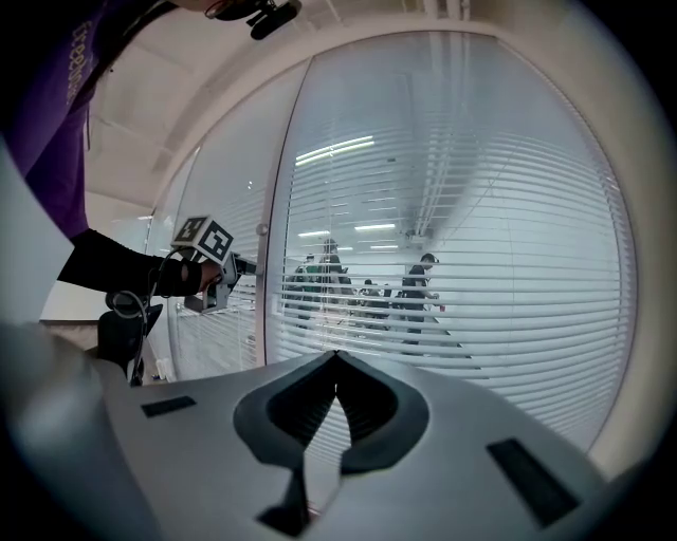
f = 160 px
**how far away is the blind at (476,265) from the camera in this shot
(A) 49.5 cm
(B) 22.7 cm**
B

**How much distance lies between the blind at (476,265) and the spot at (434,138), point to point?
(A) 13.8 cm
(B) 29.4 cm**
B

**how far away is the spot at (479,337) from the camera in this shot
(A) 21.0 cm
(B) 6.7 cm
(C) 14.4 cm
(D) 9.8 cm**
A

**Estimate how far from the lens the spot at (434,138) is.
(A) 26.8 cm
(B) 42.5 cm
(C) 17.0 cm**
A

